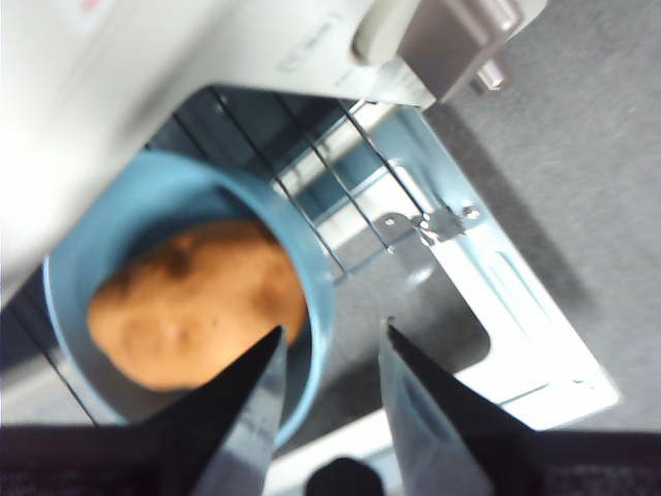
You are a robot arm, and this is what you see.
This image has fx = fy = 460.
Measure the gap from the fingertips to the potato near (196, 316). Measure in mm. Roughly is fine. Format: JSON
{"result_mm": 58}
